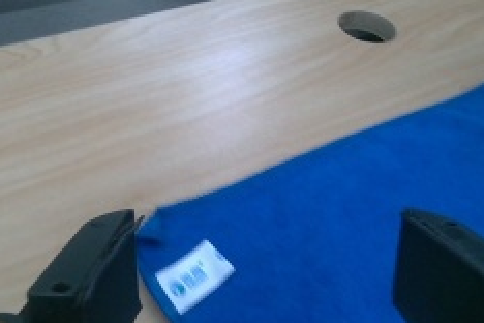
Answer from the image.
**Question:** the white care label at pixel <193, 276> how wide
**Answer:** Approximately 2.1 cm.

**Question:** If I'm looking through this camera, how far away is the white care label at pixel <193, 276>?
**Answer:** The depth is 21.3 cm.

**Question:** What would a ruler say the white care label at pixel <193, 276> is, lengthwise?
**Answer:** I'd put the white care label at pixel <193, 276> at 3.4 cm.

